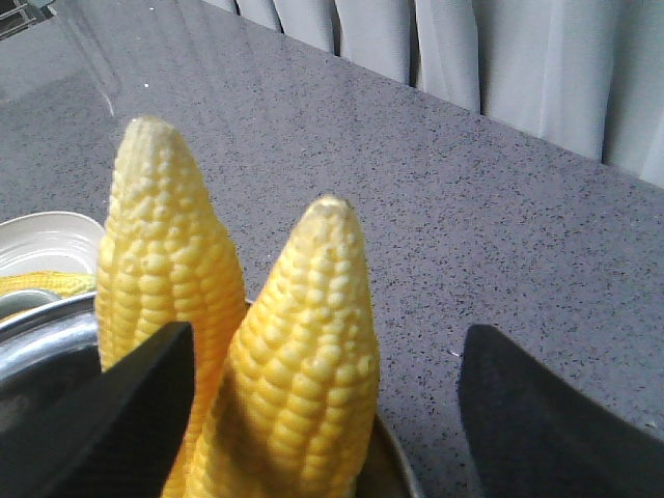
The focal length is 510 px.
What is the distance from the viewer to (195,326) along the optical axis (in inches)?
5.41

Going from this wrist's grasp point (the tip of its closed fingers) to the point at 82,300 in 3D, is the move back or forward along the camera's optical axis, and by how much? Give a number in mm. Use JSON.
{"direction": "forward", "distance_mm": 99}

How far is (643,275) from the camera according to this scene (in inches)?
12.41

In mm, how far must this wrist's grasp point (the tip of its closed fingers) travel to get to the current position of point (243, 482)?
35

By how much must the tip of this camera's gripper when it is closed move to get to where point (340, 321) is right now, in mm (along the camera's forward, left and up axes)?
(-9, -2, 11)

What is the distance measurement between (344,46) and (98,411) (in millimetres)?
571

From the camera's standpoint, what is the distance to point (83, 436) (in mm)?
71

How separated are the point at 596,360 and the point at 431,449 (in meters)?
0.104

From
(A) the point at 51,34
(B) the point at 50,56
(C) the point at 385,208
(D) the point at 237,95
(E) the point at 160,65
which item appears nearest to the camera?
(C) the point at 385,208

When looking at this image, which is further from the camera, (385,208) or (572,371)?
(385,208)

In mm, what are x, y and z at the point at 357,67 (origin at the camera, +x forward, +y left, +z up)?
(574, -31, 182)

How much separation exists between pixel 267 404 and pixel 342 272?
0.112 ft

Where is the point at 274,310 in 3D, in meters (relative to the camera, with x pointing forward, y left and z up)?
(0.116, 0.012, -0.018)

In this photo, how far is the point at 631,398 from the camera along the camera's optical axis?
0.877 feet

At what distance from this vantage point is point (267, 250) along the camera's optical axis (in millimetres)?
402

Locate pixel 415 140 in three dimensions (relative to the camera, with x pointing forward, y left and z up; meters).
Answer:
(0.459, -0.077, 0.081)

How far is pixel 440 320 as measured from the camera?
1.064ft

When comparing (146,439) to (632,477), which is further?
(146,439)

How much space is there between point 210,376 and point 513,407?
0.277 feet

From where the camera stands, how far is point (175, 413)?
10.1 centimetres

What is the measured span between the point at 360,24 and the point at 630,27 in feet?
0.891

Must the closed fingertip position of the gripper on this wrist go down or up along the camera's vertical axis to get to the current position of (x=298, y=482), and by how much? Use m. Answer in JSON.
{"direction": "down", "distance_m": 0.026}

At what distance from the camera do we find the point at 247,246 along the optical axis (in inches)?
16.16

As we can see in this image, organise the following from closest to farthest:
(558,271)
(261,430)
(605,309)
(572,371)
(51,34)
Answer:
(261,430) < (572,371) < (605,309) < (558,271) < (51,34)

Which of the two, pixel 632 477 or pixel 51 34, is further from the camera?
pixel 51 34

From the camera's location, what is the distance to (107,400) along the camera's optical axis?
82mm

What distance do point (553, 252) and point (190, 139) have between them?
376 millimetres
